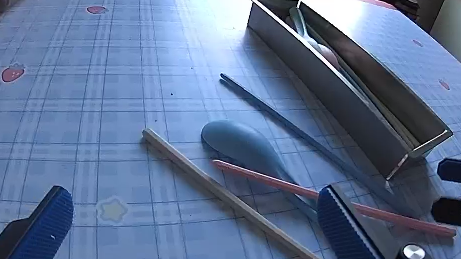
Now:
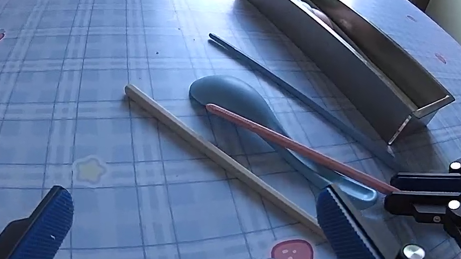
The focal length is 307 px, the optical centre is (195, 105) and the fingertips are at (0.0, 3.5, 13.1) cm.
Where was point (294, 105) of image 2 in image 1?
[299, 145]
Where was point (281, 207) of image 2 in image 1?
[283, 243]
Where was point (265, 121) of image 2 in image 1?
[271, 162]
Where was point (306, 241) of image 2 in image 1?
out of view
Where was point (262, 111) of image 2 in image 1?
[268, 152]
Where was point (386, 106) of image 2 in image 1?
[385, 145]
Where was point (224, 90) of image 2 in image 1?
[234, 133]
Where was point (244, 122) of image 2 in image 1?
[251, 166]
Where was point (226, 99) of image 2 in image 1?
[235, 142]
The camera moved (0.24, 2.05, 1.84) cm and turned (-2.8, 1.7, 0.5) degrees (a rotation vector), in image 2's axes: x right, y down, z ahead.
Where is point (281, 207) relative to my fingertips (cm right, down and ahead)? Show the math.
Same point in image 1: (283, 243)
Lens distortion: too large to triangulate
Depth ≈ 16.0 cm
Right of the camera ≈ 4.8 cm
Down from the camera ≈ 5.7 cm
Offset = (right, down, depth) - fingertips = (4.8, 5.7, 16.0) - (0.0, 3.5, 13.1) = (4.8, 2.2, 2.9) cm
Between the fingers? no
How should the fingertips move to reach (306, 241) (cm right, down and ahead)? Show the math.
Same point in image 1: out of view, so can't triangulate
Depth ≈ 14.7 cm
Right of the camera ≈ 6.0 cm
Down from the camera ≈ 7.4 cm
Offset = (right, down, depth) - fingertips = (6.0, 7.4, 14.7) - (0.0, 3.5, 13.1) = (6.0, 3.9, 1.6) cm
Between the fingers? no
